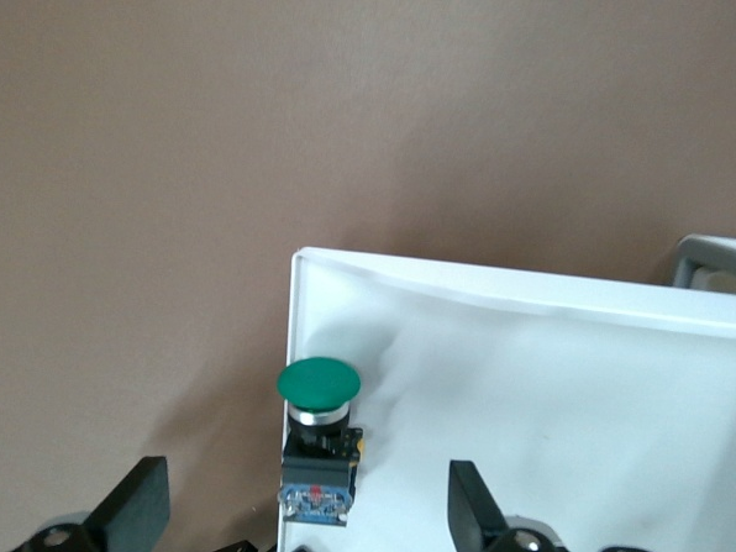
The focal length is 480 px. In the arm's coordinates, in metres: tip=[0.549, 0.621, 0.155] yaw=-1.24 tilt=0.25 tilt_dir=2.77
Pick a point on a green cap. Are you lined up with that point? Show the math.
Green cap: pixel (314, 383)
Where the gripper would land: (353, 349)
Gap right in the picture: about -0.017 m
Gap up in the picture: about -0.009 m
Picture right, in the arm's axes = (cos(yaw), sin(yaw)) = (cos(-1.24), sin(-1.24)) = (0.325, -0.946)
Picture up, in the arm's axes = (-sin(yaw), cos(yaw)) = (0.946, 0.325)
Move = gap right * picture right + gap up * picture up = -0.017 * (0.325, -0.946) + (-0.009) * (0.946, 0.325) = (-0.014, 0.013) m
Target = tip + move = (0.549, 0.621) + (-0.014, 0.013) = (0.535, 0.634) m
Distance to move = sqrt((-0.014)^2 + 0.013^2) = 0.019 m
Lined up (within 0.02 m)? 0.019 < 0.02, so yes
